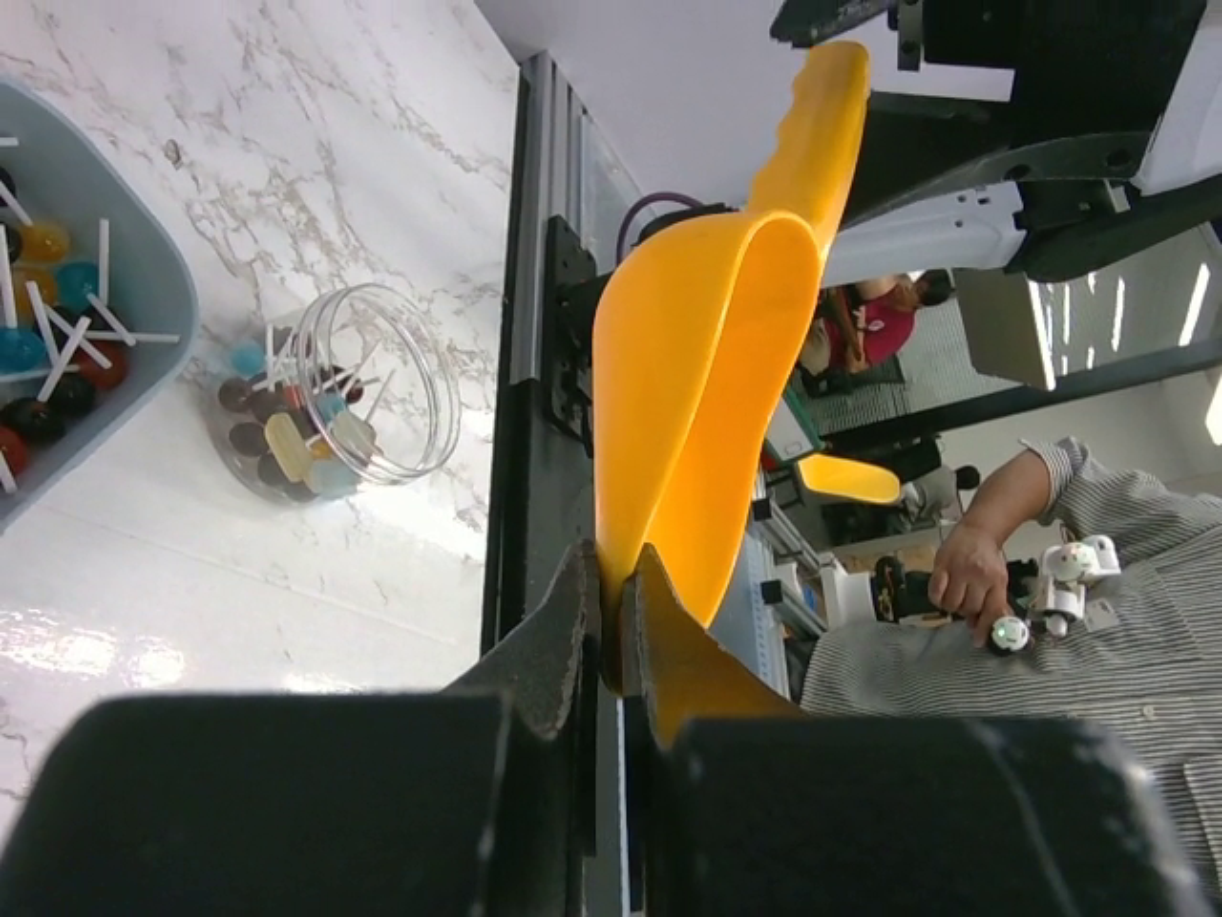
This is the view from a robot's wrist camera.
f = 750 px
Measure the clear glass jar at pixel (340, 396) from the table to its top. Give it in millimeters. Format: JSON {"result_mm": 26}
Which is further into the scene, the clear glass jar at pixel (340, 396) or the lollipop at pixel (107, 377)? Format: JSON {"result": "clear glass jar"}
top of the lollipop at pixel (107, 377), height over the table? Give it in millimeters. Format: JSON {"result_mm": 26}
